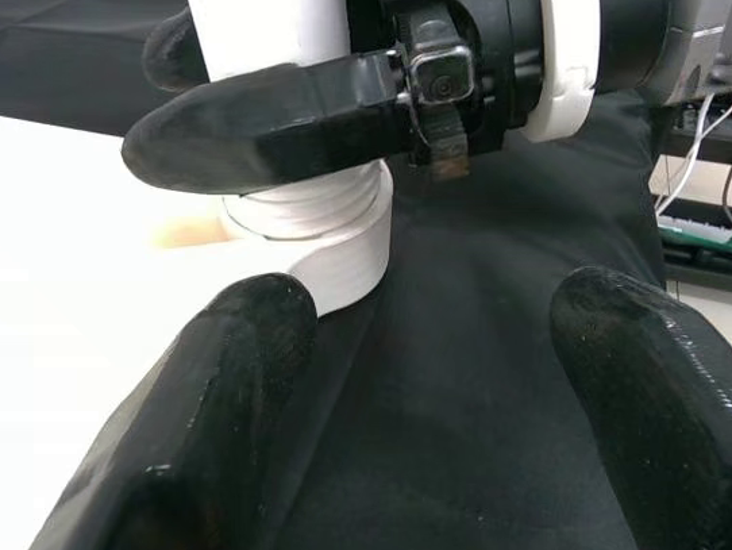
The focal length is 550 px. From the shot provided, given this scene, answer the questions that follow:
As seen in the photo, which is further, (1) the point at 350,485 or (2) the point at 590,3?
(1) the point at 350,485

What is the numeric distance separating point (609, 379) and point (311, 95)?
8.1 centimetres

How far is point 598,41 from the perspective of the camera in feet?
0.383

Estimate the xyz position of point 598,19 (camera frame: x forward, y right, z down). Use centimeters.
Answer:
(11.4, 5.0, -5.5)

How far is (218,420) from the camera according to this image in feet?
0.210

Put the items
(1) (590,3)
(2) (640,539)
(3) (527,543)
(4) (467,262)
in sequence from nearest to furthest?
1. (2) (640,539)
2. (1) (590,3)
3. (3) (527,543)
4. (4) (467,262)

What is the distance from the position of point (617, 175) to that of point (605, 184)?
11 mm

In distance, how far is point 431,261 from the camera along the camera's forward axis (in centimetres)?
23.7

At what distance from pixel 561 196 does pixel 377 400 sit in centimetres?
13.8

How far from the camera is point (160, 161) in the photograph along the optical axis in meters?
0.125

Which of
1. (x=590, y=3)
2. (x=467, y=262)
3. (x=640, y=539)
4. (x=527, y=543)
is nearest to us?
(x=640, y=539)

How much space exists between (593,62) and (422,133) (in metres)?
0.041

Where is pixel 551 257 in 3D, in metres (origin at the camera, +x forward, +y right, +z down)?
(0.235, 0.081, -0.008)

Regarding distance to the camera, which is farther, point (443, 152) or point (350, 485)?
point (350, 485)

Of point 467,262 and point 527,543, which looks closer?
point 527,543

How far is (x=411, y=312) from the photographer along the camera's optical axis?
22.0 centimetres

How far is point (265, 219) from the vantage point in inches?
6.76

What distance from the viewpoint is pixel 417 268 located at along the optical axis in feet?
0.769

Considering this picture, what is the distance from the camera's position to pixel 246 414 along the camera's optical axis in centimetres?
7.0

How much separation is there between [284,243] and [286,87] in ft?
0.229

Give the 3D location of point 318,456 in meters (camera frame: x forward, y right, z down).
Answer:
(0.183, -0.016, 0.060)

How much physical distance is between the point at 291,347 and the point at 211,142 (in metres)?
0.054

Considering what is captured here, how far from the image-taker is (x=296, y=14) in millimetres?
125
